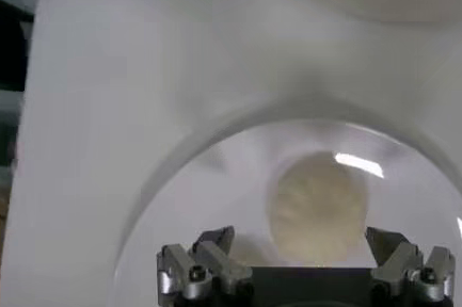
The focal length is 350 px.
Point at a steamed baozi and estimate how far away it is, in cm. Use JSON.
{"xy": [318, 209], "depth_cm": 29.8}
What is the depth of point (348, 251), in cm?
29.9
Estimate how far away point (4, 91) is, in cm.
78.0
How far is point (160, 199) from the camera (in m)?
0.270
